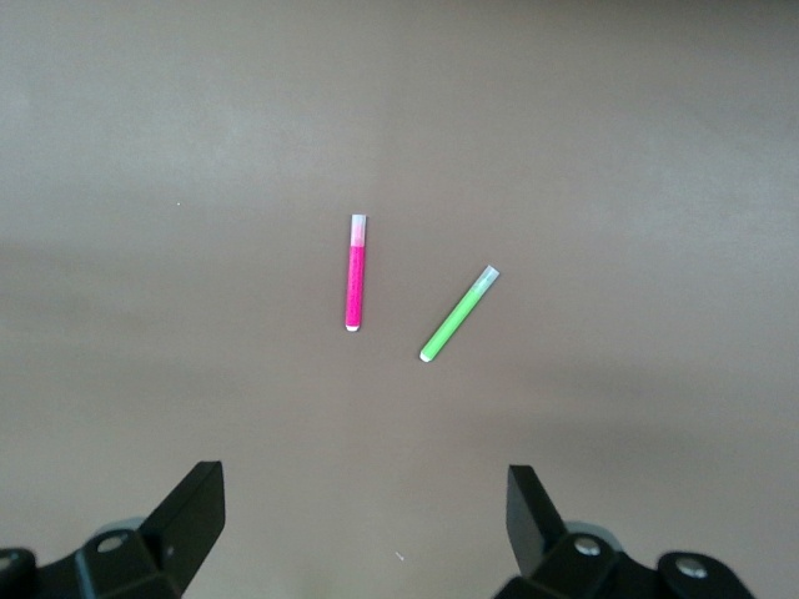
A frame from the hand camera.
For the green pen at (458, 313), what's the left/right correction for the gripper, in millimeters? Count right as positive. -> +78
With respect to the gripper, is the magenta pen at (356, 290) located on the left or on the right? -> left
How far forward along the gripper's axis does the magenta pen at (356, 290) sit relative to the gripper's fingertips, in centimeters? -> 39.7
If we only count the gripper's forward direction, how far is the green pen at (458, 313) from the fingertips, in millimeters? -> 389
